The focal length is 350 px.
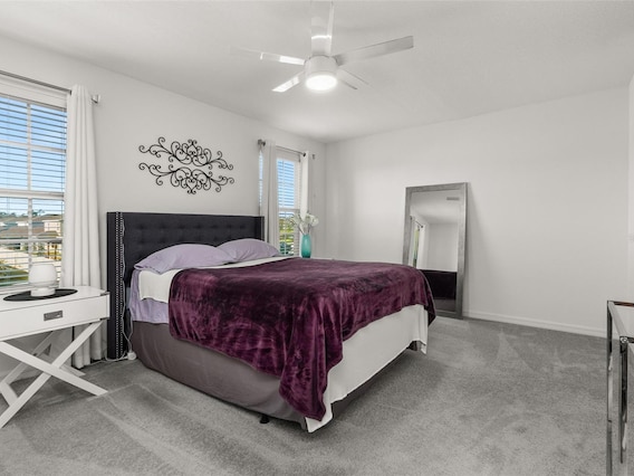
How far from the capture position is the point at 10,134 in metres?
2.66

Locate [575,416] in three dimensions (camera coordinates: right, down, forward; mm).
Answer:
(1592, 1098, 2189)

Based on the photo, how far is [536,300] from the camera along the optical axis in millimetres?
4176

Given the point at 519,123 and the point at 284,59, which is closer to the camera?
the point at 284,59

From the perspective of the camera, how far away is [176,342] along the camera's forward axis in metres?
2.59

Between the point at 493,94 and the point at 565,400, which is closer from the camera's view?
the point at 565,400

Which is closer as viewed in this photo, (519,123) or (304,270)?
(304,270)

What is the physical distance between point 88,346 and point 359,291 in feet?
7.69

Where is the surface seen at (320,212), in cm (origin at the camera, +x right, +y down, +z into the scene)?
(6, -43, 595)

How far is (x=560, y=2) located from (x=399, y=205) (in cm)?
313

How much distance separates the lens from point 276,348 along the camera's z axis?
1.94m

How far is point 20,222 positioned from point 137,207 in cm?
93

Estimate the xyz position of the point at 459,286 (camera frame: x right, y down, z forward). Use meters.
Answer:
(1.85, 0.63, 4.61)

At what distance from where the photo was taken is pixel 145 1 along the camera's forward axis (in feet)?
7.37

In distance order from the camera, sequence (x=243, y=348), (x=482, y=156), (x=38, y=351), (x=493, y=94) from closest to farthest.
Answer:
(x=243, y=348) → (x=38, y=351) → (x=493, y=94) → (x=482, y=156)

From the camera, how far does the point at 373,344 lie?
8.01ft

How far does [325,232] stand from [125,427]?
437cm

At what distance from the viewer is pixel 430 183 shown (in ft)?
16.3

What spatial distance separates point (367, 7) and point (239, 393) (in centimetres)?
262

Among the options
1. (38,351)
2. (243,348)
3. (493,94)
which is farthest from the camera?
(493,94)

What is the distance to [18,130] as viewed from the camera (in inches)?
106

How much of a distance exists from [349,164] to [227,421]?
14.5 feet

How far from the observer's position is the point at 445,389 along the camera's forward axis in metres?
2.55
